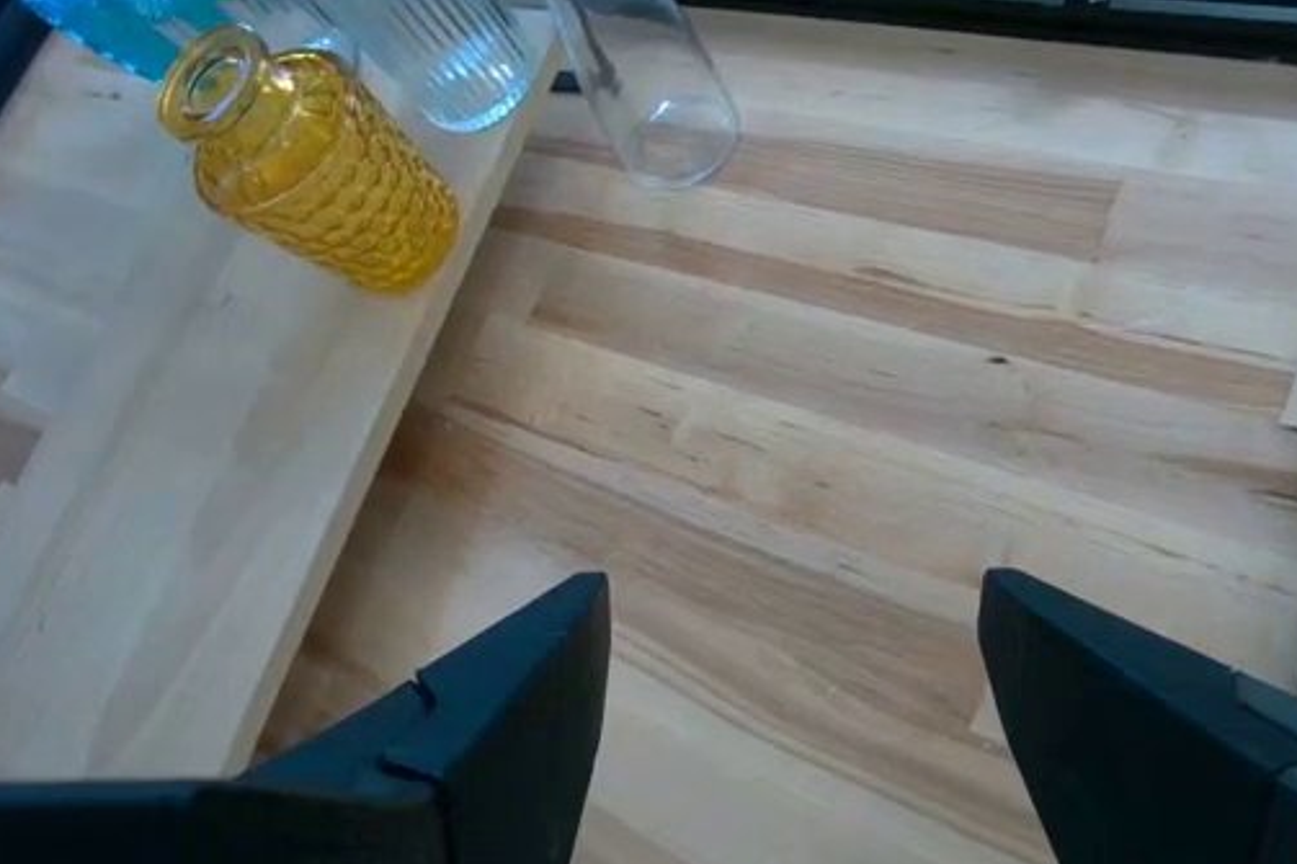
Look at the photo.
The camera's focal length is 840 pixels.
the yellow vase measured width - 7cm
